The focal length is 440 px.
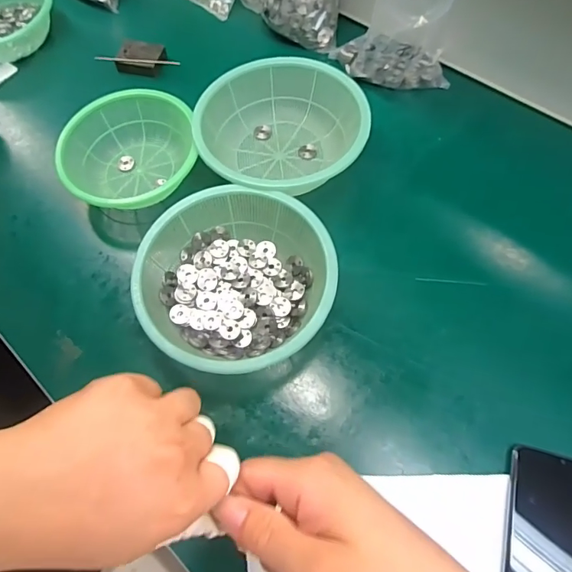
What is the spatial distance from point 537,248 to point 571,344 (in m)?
0.105

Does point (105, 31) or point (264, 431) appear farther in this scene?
point (105, 31)

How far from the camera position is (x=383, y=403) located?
42.2 cm

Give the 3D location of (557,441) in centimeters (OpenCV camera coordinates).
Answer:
(22.4, 13.0, 40.7)

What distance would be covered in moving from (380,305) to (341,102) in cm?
24.0

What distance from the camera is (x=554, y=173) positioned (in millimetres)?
523

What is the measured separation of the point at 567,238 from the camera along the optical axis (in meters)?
0.495

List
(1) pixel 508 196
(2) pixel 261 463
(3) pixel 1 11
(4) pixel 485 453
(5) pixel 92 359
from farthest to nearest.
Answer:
(3) pixel 1 11, (1) pixel 508 196, (5) pixel 92 359, (4) pixel 485 453, (2) pixel 261 463

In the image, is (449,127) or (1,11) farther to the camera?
(1,11)

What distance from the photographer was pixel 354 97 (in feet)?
1.640

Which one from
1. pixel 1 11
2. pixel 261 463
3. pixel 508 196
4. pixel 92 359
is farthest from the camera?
pixel 1 11

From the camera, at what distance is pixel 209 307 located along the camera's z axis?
443mm

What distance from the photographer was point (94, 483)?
0.199m

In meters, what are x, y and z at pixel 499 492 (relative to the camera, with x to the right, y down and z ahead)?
(0.171, 0.169, 0.392)

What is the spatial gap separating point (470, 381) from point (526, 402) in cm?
4.6

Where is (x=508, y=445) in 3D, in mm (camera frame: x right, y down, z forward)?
(185, 134, 405)

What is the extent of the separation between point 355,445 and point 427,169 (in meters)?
0.319

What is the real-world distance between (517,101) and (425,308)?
304 mm

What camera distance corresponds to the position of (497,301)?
46.3 centimetres

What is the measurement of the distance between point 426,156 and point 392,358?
0.248 metres

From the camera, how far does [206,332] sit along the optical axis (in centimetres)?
43.1

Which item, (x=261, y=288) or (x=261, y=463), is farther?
(x=261, y=288)

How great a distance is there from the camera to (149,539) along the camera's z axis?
20.5 centimetres
